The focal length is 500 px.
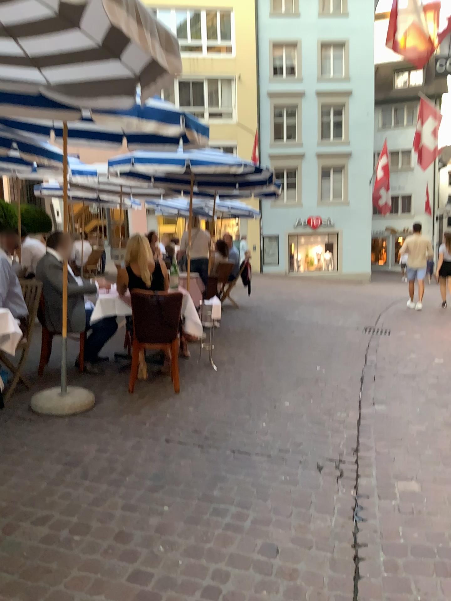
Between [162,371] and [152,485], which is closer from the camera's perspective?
[152,485]

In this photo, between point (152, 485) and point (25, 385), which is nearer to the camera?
point (152, 485)

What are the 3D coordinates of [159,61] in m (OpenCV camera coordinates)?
(-0.25, -0.90, 1.93)

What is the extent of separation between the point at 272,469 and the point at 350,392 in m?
1.47

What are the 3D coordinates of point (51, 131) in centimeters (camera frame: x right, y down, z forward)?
(-143, -134, 414)

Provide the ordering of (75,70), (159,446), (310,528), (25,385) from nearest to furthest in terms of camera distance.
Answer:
(310,528) < (75,70) < (159,446) < (25,385)

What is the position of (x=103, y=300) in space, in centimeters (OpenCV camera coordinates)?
(-107, 6, 444)

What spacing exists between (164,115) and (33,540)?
2.25m

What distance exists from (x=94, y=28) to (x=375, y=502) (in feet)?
8.33

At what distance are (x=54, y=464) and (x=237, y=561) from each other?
4.07 feet

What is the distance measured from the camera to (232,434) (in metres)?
3.21

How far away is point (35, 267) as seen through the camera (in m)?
4.16

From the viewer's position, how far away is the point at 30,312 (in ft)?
13.7

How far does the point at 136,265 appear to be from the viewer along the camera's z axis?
4.15 metres

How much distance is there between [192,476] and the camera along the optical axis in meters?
2.67

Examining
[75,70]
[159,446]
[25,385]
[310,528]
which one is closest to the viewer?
[310,528]

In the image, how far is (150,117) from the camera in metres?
2.88

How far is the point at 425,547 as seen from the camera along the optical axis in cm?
211

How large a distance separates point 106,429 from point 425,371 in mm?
2822

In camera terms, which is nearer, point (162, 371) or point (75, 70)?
point (75, 70)

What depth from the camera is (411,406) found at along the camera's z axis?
145 inches

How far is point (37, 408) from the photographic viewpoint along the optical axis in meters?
3.43

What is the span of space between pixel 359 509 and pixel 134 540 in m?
1.06
